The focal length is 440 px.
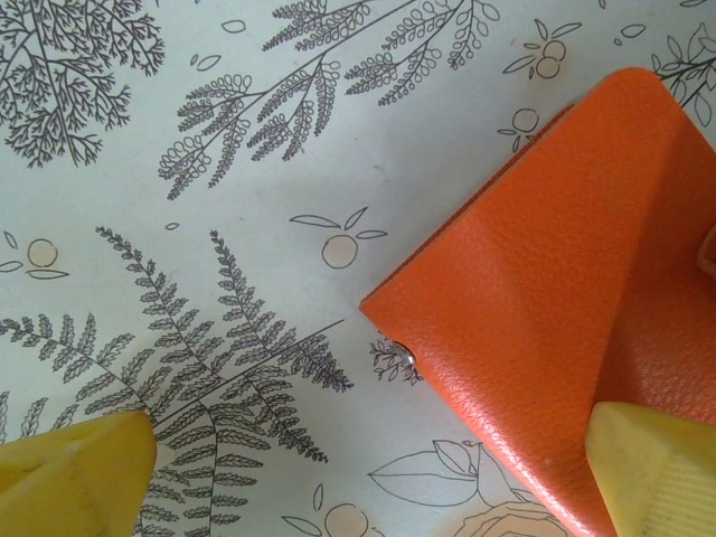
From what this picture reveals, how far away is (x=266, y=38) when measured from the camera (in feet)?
0.33

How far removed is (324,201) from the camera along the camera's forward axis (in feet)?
0.34

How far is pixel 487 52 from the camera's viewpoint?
0.10 metres

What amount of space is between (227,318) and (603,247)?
0.276 ft

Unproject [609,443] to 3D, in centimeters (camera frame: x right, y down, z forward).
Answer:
(4.9, 3.5, 8.6)

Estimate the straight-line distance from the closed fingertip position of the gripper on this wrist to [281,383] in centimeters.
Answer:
2.5

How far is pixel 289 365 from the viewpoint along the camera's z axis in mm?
105

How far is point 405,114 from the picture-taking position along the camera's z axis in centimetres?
10.1

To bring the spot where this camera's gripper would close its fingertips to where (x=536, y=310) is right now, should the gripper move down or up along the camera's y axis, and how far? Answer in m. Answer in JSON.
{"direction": "up", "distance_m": 0.026}

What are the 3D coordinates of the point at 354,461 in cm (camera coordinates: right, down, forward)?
(-0.2, 4.7, 10.6)

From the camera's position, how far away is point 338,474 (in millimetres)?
106

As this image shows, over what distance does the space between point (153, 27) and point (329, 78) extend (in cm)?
4.4

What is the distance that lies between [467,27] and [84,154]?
96 mm

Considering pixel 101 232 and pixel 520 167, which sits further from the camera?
pixel 101 232

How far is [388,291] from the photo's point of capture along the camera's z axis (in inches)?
3.58

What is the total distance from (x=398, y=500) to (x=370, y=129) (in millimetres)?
89

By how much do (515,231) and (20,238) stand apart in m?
0.12

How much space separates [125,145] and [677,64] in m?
0.13

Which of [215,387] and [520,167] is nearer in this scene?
[520,167]

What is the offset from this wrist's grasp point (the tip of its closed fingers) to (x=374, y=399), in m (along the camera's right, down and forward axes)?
(0.001, -0.003, 0.011)

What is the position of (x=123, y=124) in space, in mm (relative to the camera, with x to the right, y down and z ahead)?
(-57, -35, 104)

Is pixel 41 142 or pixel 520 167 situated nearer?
pixel 520 167

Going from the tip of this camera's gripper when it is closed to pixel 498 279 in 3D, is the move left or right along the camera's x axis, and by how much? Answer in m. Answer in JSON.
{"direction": "right", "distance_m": 0.026}

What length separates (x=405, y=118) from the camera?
101 millimetres

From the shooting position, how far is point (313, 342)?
0.10 m
